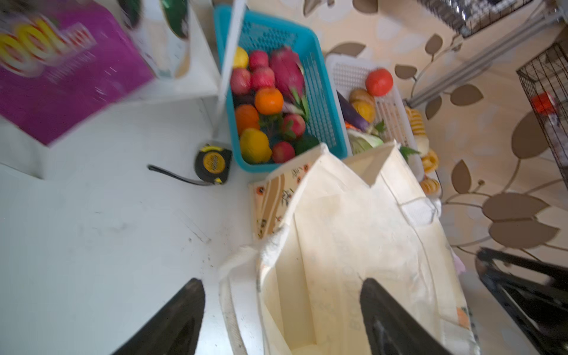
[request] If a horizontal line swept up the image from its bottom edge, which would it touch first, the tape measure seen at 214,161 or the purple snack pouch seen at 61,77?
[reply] the tape measure
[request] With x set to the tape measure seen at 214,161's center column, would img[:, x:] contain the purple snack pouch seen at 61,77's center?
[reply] no
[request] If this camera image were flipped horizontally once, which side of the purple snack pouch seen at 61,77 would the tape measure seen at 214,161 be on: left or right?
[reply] left
